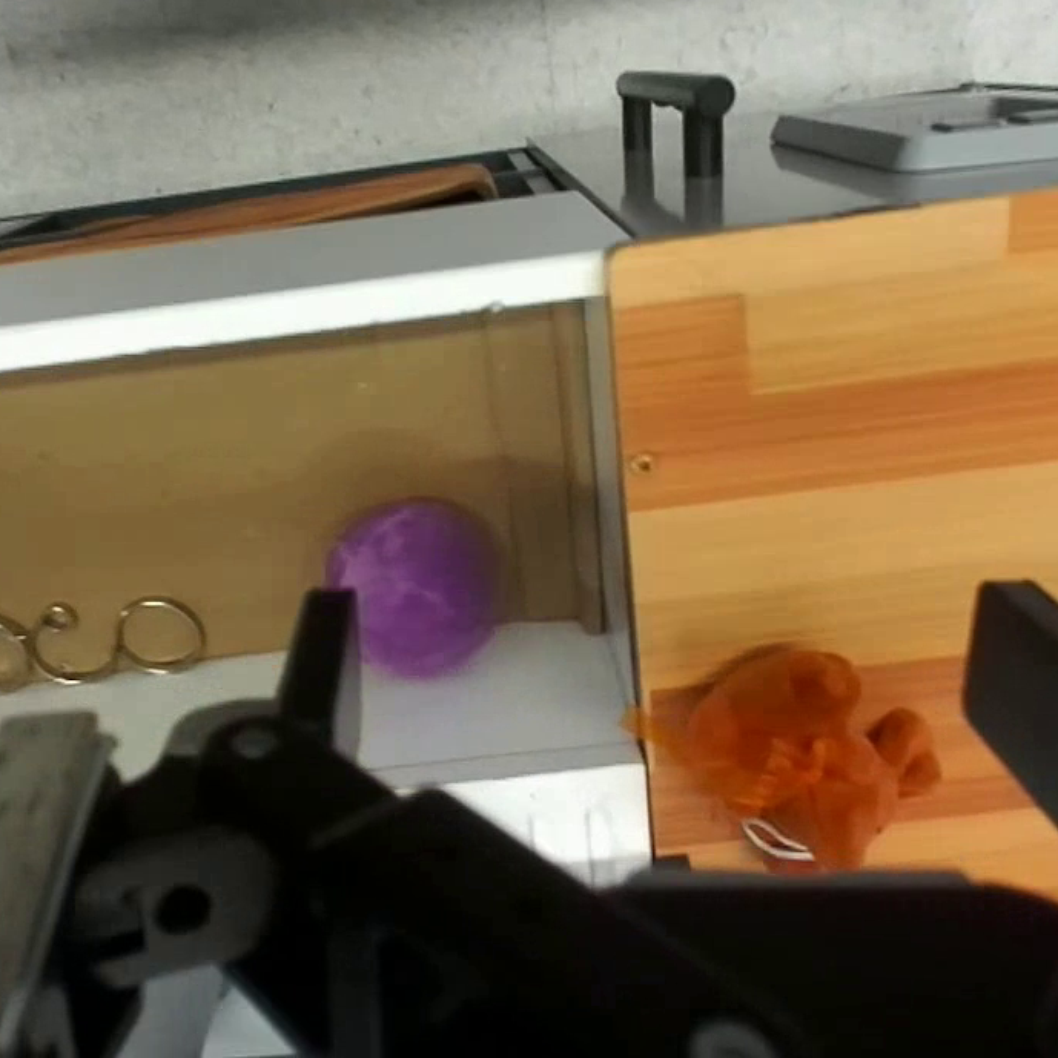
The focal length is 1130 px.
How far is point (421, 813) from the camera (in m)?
0.095
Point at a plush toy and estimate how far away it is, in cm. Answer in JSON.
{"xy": [790, 753], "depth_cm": 32.5}
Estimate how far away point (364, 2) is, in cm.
83.0
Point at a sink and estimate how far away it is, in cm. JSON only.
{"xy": [100, 337], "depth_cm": 32.7}
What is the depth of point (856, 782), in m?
0.327
